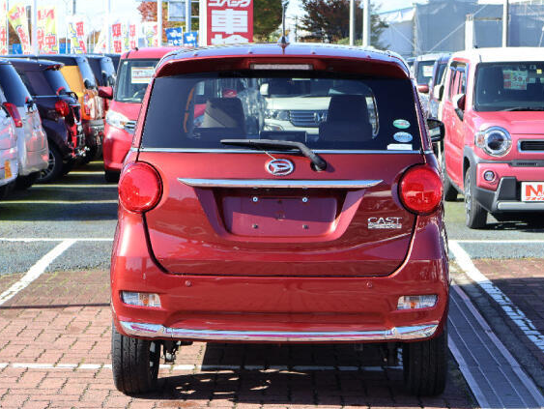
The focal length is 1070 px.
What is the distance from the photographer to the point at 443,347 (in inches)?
209

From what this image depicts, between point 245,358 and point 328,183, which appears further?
point 245,358

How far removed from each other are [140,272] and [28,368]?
1423mm

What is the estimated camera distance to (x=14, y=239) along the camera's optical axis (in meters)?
11.0

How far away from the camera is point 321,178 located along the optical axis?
4.92 meters

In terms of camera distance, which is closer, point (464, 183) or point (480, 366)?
point (480, 366)

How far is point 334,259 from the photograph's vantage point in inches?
192

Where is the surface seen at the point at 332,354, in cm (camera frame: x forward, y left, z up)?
(639, -36, -89)

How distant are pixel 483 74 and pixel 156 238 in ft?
25.4

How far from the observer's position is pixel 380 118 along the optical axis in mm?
5132

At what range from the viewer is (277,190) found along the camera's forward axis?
16.2 feet

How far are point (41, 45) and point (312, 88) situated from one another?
52354mm

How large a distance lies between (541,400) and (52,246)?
6.17 m

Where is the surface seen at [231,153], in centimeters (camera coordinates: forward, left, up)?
(499, 19, 24)

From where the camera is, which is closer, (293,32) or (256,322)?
(256,322)

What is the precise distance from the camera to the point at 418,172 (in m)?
4.98

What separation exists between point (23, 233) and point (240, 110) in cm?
674

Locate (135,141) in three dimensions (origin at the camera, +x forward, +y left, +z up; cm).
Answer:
(516, 65, 30)

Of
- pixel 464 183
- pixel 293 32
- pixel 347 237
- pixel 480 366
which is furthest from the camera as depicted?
pixel 293 32

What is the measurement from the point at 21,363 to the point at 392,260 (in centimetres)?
240

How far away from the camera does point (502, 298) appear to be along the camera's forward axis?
26.1 ft

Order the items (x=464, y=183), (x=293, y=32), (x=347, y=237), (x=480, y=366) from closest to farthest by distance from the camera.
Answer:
(x=347, y=237), (x=480, y=366), (x=464, y=183), (x=293, y=32)

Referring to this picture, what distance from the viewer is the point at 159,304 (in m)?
4.96
